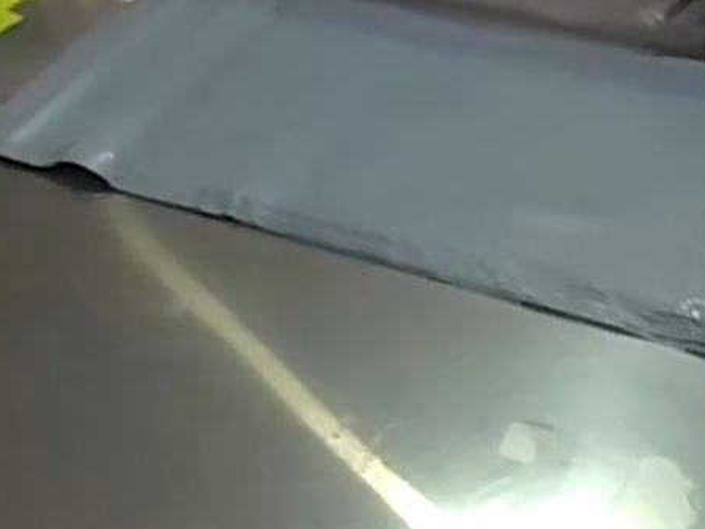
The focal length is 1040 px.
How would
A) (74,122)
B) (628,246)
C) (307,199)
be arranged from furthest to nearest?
(74,122) → (307,199) → (628,246)

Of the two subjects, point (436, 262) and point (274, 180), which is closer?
point (436, 262)

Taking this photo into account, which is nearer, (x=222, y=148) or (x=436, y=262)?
(x=436, y=262)

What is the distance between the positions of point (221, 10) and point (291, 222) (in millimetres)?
412

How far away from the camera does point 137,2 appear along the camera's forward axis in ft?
3.990

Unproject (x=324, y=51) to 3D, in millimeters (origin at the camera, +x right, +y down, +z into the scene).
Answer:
(-28, -217, 1058)

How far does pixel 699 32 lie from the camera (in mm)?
1127

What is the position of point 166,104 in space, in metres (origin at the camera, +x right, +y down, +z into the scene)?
(-0.178, -0.155, 1.021)

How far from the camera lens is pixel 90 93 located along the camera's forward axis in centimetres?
106.3

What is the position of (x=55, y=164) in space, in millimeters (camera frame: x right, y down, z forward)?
(-267, -92, 976)

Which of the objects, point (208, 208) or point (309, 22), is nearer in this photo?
point (208, 208)

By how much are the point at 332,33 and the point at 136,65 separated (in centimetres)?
20.4

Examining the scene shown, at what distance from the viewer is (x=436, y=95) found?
991mm

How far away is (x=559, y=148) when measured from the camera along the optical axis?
0.907 meters

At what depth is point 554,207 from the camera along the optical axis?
851 millimetres

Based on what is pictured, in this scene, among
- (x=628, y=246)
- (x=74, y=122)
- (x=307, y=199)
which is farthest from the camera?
(x=74, y=122)

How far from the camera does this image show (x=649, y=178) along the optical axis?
858mm

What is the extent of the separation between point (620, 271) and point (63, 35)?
71.6 centimetres

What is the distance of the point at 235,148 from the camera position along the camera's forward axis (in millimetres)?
953

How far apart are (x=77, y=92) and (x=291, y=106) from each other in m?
0.229

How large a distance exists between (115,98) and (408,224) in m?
0.360

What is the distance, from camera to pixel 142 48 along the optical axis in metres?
1.133

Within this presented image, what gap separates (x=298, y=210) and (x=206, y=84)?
0.229 meters
